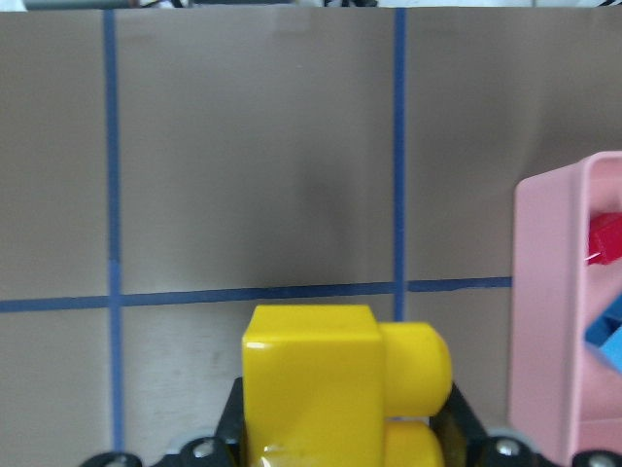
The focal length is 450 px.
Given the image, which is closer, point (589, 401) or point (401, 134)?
point (401, 134)

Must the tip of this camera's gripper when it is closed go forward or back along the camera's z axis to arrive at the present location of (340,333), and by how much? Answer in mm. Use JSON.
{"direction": "back", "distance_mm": 40}

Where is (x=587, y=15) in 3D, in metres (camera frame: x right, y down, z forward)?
(0.243, -0.195, 0.397)

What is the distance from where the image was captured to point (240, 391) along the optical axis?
140 millimetres

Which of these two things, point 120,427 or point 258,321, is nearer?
point 258,321

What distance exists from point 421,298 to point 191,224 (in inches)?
8.16

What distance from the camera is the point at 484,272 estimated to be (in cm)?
40.1

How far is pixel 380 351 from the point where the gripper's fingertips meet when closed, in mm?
49

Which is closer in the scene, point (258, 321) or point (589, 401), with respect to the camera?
point (258, 321)

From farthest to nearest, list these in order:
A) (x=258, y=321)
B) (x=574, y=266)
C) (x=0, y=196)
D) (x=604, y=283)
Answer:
(x=604, y=283) → (x=0, y=196) → (x=574, y=266) → (x=258, y=321)

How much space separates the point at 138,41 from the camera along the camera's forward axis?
0.362m

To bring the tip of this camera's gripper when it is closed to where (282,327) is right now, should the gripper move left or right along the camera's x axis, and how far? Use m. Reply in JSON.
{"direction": "left", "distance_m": 0.021}

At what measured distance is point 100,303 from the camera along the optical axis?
0.369m

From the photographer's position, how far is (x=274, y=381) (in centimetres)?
11.8

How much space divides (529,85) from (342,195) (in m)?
0.192

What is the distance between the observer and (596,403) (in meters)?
0.420

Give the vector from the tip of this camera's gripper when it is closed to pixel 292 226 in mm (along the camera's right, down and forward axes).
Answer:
(-31, -65, 222)

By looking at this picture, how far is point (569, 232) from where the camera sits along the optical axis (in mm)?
331

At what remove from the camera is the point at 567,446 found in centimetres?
33.4

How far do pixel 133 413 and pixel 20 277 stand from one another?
144 millimetres

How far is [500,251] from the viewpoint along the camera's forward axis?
40.2cm

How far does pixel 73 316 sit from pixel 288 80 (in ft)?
0.862

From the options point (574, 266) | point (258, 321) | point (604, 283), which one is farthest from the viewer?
point (604, 283)

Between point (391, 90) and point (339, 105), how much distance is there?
46 millimetres

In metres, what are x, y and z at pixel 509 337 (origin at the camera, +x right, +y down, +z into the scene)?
(0.177, 0.092, 0.407)

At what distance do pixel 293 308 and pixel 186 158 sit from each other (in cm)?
26.3

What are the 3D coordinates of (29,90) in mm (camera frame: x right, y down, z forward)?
(-225, -114, 356)
